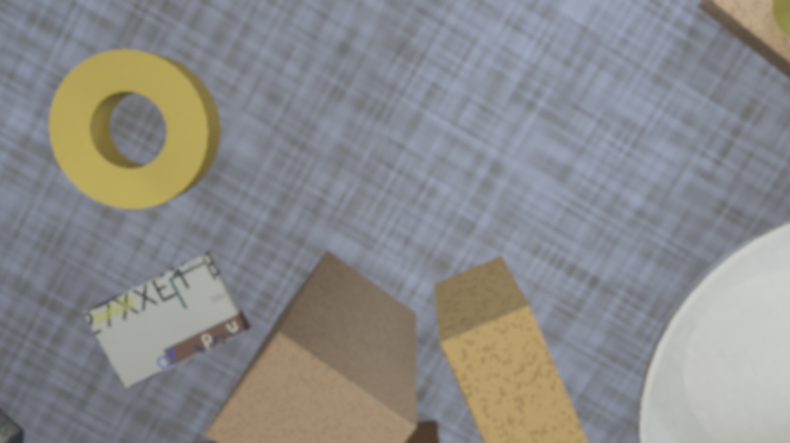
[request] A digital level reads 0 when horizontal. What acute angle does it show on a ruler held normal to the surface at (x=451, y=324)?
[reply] 0 degrees
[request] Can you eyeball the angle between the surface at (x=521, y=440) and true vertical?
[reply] 90 degrees
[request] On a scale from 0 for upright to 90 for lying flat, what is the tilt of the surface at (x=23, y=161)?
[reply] 90 degrees
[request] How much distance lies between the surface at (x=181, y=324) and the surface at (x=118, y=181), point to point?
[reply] 69 millimetres
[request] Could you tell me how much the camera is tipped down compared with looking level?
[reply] 80 degrees
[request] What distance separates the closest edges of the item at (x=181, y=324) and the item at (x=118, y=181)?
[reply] 28 millimetres
